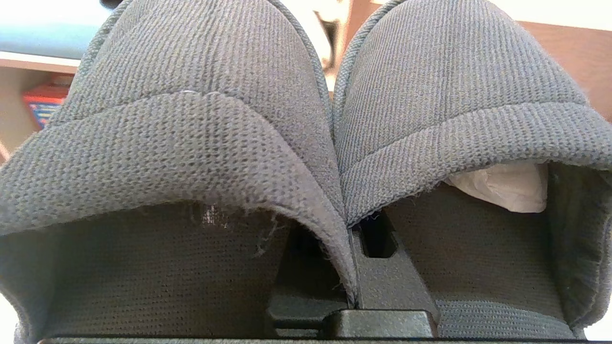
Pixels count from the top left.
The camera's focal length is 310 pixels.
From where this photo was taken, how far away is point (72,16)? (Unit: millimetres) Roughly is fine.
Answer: 581
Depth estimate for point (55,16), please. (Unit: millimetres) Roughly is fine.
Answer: 579
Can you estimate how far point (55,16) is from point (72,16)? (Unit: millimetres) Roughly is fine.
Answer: 31
